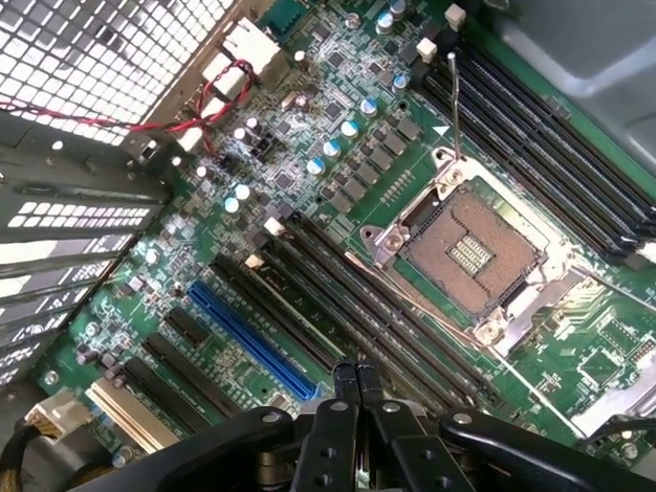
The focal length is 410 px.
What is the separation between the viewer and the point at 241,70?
0.197 m

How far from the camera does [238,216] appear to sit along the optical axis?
230 millimetres

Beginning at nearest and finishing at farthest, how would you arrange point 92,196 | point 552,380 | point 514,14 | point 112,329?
point 92,196, point 514,14, point 552,380, point 112,329

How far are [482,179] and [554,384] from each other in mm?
116

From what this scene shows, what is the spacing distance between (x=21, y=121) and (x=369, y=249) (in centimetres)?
15.8

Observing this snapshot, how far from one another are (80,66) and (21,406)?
0.675ft

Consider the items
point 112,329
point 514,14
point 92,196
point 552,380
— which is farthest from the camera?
point 112,329

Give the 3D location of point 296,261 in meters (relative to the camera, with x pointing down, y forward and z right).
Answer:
(0.008, 0.224, -0.017)

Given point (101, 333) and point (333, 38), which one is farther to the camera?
point (101, 333)

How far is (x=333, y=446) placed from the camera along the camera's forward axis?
85mm

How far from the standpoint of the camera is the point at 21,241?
151 millimetres

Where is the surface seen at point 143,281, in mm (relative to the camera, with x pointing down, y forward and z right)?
(20, 236, -107)

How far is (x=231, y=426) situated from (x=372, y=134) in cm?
16.8

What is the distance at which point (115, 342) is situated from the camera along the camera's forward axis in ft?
0.789

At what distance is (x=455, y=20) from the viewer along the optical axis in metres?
0.196

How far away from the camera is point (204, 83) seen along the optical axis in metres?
0.206

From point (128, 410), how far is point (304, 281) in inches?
4.90

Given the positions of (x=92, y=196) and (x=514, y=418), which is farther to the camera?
(x=514, y=418)

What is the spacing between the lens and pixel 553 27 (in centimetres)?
18.4

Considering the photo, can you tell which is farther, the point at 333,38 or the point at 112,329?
the point at 112,329

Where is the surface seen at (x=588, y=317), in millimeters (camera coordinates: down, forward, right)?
(38, 216, 137)

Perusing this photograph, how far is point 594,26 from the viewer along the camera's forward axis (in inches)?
6.54

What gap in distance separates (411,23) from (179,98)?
12.6 cm
